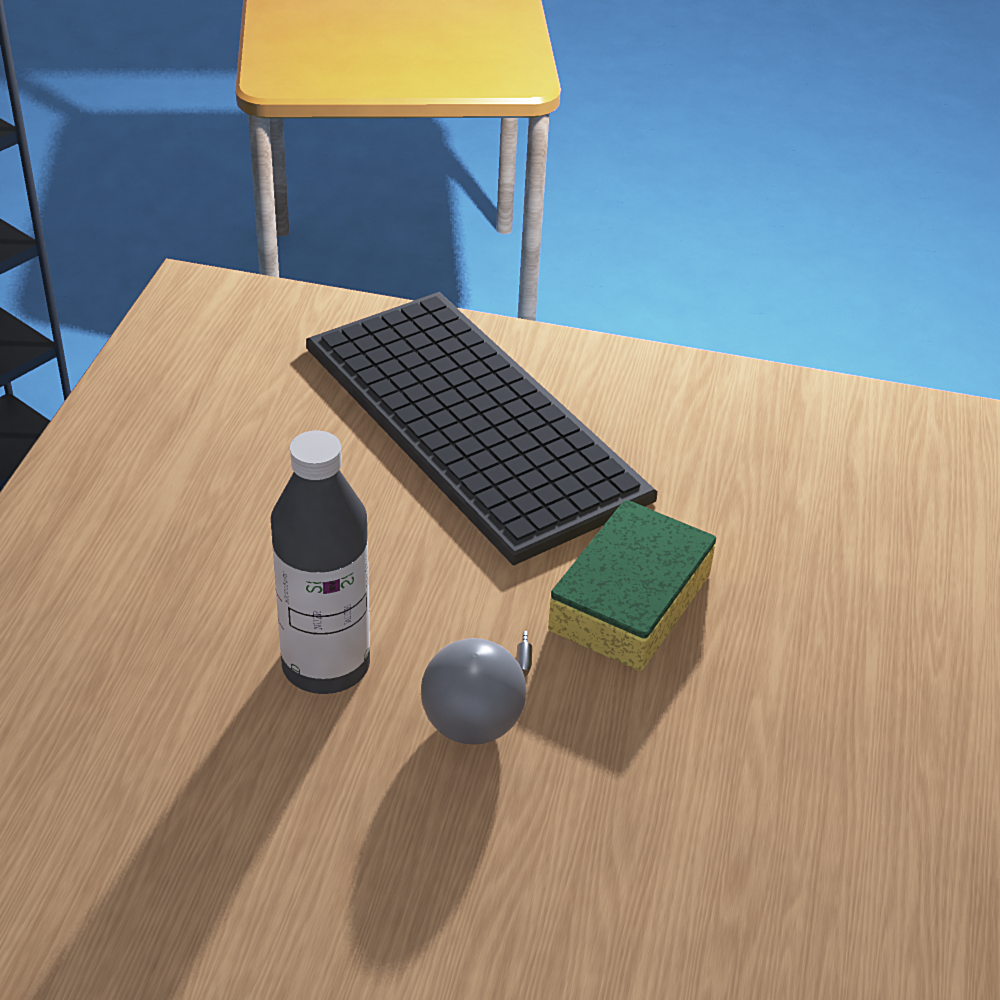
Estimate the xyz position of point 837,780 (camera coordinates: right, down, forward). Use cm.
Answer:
(21.3, 17.7, 102.2)

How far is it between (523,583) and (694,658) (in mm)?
133

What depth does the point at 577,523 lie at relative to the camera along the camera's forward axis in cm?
117.0

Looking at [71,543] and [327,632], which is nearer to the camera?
[327,632]

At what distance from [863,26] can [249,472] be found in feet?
8.497

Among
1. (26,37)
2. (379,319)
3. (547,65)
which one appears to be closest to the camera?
(379,319)

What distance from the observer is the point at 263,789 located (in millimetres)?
999

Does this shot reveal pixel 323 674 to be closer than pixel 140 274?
Yes

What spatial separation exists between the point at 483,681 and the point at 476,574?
0.549 feet

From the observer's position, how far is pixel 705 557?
1124 mm

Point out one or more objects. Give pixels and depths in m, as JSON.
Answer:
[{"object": "plug", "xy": [524, 654], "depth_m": 1.077}, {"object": "bottle", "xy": [321, 570], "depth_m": 0.983}]

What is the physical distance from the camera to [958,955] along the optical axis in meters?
0.931

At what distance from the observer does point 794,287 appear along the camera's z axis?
2681 millimetres

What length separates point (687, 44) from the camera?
332.3 cm

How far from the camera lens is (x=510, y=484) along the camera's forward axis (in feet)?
3.917

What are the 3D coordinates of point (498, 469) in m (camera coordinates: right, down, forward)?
(-0.001, -0.023, 1.206)

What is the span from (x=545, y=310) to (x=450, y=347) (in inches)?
51.41

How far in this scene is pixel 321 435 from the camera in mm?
963
